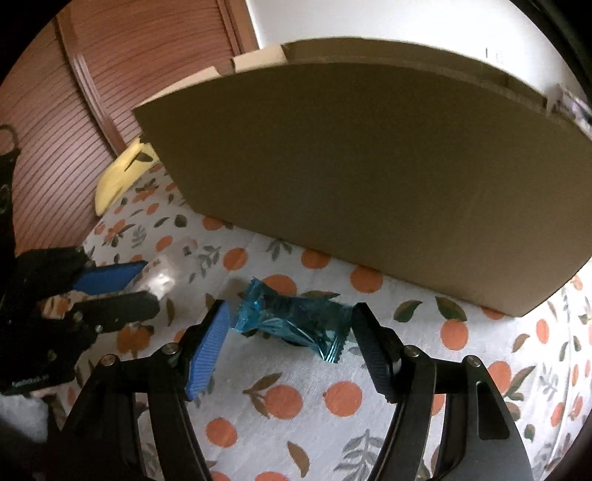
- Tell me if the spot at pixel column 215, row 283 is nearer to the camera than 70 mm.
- No
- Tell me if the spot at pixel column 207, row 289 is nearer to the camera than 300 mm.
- Yes
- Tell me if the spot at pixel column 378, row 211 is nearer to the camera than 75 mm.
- No
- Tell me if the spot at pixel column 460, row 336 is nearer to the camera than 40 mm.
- No
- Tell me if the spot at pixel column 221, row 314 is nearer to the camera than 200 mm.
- Yes
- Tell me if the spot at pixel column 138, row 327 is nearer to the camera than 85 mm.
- No
